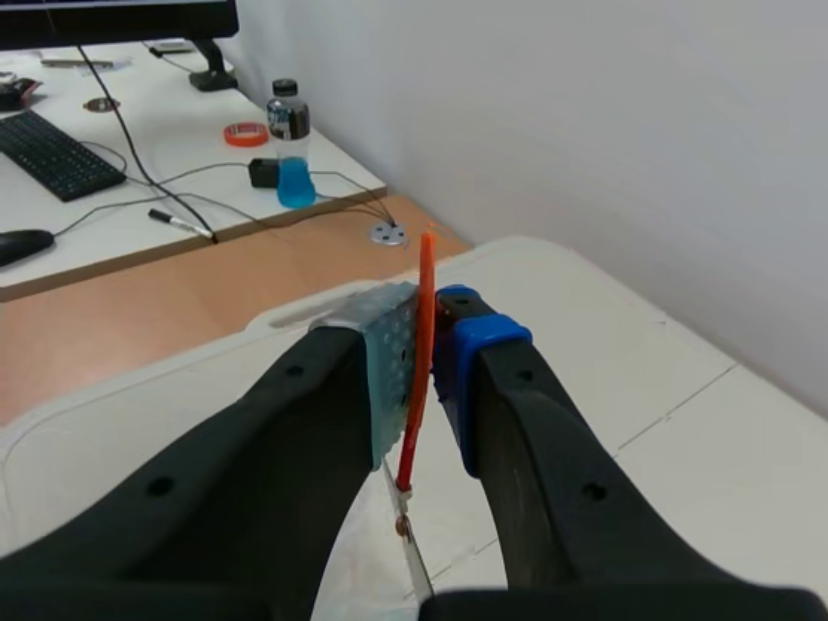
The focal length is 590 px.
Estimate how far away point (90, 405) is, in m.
0.42
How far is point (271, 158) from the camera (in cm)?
119.3
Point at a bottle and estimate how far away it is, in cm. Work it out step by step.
Position in the image: (288, 112)
Edges: (285, 79), (296, 208)
Size in pixels = √((296 − 285)² + (208 − 79)²) = 129 px
True size ≈ 22.7 cm
Depth = focal length × true size ÷ size in pixels = 590 × 22.7 ÷ 129 = 103.8 cm
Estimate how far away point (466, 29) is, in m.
0.85
